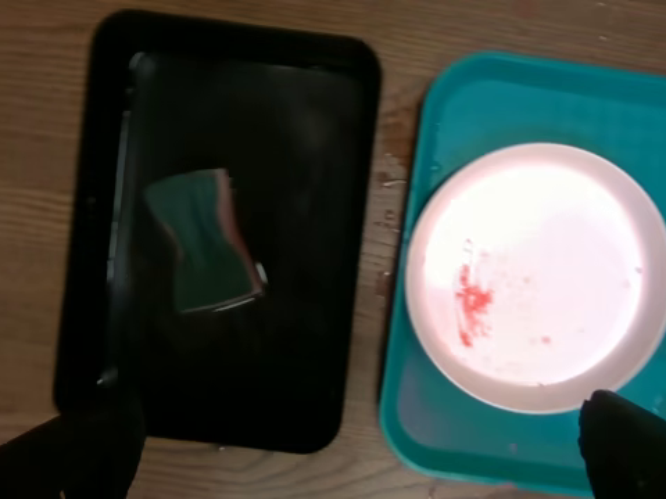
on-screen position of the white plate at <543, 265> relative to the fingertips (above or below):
Above
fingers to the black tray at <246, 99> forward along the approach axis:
10.4 inches
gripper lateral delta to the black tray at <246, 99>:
Left: 3.3 inches
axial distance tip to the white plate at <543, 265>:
8.6 inches
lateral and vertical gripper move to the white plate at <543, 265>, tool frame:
Right: 5.1 inches; down: 3.2 inches
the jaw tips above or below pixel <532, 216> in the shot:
Below
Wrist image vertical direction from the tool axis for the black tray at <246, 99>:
Up
